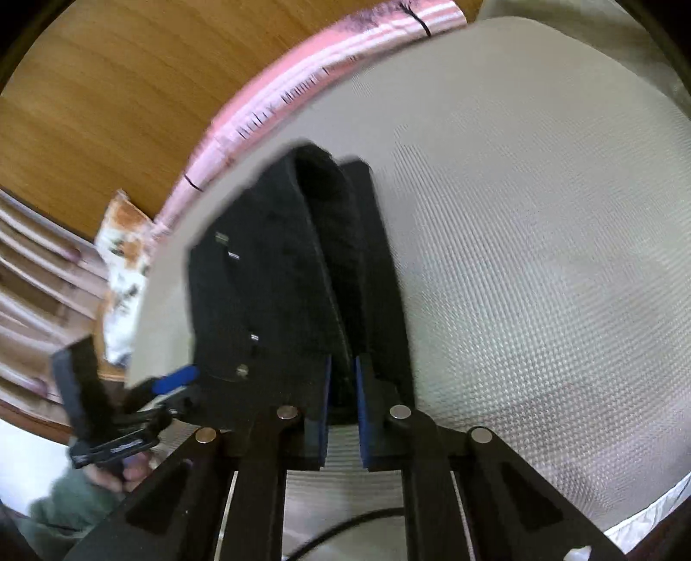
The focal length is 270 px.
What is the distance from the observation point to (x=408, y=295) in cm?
15.6

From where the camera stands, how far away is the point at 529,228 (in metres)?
0.12

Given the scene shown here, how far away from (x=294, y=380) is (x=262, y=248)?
8.5 cm

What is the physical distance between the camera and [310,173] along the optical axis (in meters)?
0.15

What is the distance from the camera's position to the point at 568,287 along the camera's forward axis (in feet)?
0.33

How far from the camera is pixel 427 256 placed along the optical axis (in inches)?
6.21

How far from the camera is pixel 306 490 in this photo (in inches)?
5.52

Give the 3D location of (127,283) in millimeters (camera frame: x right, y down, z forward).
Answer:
(-798, -32, 747)

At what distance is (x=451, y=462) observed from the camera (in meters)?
0.06

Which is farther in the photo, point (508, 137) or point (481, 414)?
point (508, 137)

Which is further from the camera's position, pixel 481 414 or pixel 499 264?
pixel 499 264

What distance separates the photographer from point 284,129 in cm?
40.0

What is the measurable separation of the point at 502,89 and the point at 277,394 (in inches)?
12.64

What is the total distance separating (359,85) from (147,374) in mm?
657

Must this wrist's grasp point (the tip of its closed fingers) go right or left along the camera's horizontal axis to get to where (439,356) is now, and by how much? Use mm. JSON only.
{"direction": "right", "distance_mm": 50}

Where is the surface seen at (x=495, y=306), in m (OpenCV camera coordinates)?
(0.078, 0.007, 0.122)

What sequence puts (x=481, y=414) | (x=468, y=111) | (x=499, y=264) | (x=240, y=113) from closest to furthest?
(x=481, y=414) < (x=499, y=264) < (x=468, y=111) < (x=240, y=113)

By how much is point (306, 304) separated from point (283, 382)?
5.2 centimetres

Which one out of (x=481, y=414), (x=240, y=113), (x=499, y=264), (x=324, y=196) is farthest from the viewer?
(x=240, y=113)

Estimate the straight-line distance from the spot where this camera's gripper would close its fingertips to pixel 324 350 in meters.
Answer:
0.01

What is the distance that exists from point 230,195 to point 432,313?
41.8 cm

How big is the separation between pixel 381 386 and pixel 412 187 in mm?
151

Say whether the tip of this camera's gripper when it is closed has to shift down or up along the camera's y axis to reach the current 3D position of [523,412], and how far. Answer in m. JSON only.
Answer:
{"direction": "down", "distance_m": 0.019}

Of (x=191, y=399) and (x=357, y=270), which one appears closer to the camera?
(x=357, y=270)

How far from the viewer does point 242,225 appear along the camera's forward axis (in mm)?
185

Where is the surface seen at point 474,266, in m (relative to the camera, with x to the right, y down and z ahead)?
(0.074, -0.014, 0.137)

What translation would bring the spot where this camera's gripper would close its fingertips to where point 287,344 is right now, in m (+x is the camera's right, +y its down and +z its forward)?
(-0.033, -0.006, 0.021)
